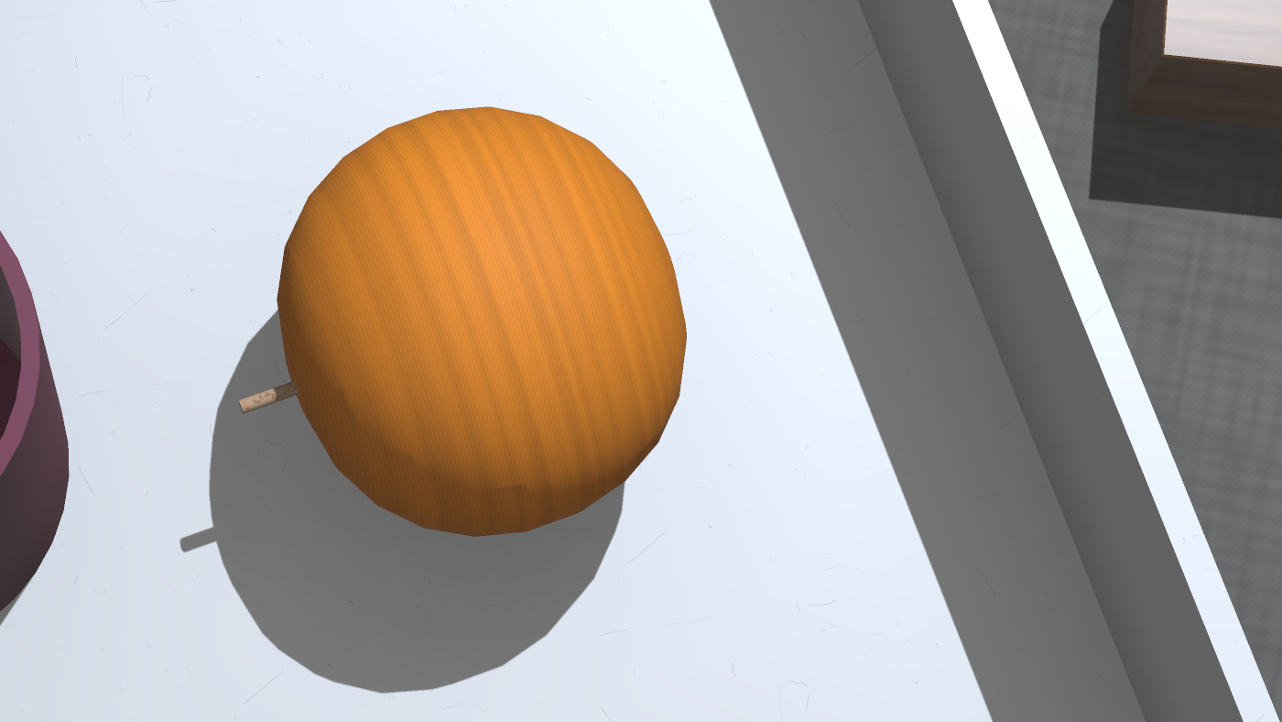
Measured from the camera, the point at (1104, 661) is 86.8 centimetres away.
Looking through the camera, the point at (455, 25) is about 88.6 centimetres away.
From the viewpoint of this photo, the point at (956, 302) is 88.1 centimetres away.
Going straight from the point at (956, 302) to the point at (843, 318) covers 2.1 centimetres.
